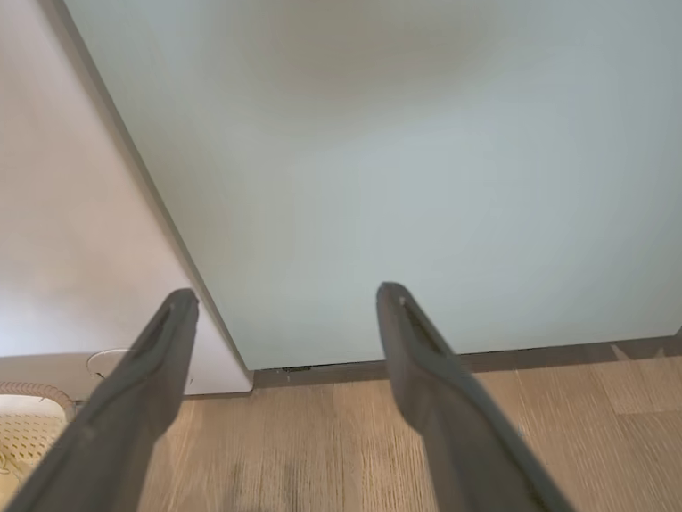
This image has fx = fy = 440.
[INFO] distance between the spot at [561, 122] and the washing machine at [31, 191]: 33.7 centimeters
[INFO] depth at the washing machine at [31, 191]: 27.1 centimeters
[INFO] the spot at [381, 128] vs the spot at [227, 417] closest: the spot at [381, 128]
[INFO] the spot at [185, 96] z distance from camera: 23.3 centimeters
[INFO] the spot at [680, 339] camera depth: 53.5 centimeters
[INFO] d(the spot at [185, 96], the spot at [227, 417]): 40.5 centimeters
